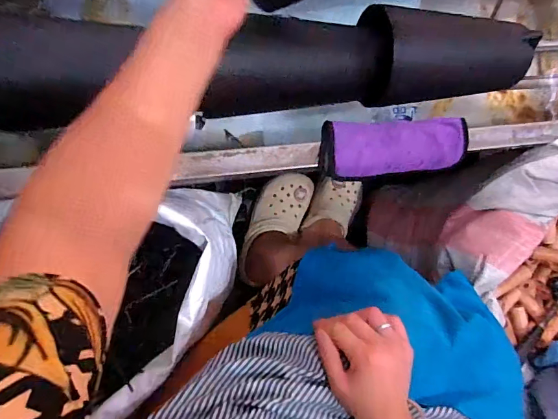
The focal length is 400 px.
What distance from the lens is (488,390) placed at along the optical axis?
0.456m

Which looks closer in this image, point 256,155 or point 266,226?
point 256,155

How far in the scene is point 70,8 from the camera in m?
0.757

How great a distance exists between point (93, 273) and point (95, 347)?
0.073 meters

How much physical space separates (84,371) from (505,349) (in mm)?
477

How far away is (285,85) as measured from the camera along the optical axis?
0.506 metres

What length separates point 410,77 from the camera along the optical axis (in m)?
0.532

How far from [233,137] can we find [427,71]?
42.7 cm

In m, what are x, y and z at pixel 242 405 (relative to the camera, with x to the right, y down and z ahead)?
(-0.035, 0.195, 0.406)

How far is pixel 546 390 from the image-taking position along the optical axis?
565mm

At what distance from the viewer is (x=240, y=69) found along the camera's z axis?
485 millimetres

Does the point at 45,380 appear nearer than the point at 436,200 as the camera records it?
Yes

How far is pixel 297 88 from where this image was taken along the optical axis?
20.13 inches

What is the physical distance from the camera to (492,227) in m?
0.574

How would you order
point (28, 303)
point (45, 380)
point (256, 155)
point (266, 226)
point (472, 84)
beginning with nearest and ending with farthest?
point (45, 380)
point (28, 303)
point (256, 155)
point (472, 84)
point (266, 226)

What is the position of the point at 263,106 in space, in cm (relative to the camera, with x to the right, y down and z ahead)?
(-1.9, -13.1, 51.0)

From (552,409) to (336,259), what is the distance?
14.71 inches

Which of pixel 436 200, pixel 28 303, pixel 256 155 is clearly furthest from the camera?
pixel 436 200

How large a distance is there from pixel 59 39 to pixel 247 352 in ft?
2.215

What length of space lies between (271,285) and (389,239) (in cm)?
29.3

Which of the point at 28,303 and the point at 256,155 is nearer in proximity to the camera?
the point at 28,303

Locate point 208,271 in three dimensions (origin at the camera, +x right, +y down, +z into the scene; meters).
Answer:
(-0.093, 0.083, 0.549)

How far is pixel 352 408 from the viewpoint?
40.3cm
